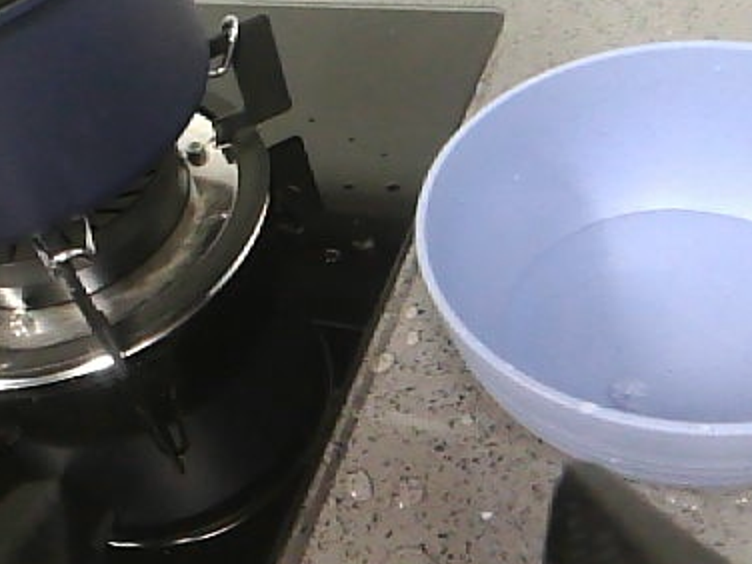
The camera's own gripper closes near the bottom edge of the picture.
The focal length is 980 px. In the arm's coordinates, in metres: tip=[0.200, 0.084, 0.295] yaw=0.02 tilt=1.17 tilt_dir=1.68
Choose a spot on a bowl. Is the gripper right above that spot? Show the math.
Bowl: at (679, 239)
Going straight down, the gripper lands: below the picture
Gap right in the picture ~ 0.099 m
Gap up in the picture ~ 0.183 m
Picture right, in the arm's axes = (cos(yaw), sin(yaw)) = (cos(0.02), sin(0.02)) = (1.000, 0.020)
Picture up, in the arm's axes = (-sin(yaw), cos(yaw)) = (-0.020, 1.000)
Move = gap right * picture right + gap up * picture up = 0.099 * (1.000, 0.020) + 0.183 * (-0.020, 1.000) = (0.095, 0.185) m
New position = tip + move = (0.200, 0.084) + (0.095, 0.185) = (0.295, 0.269) m
Length of the move = sqrt(0.095**2 + 0.185**2) = 0.208 m
Lined up (within 0.02 m)? 0.208 >= 0.02, so no
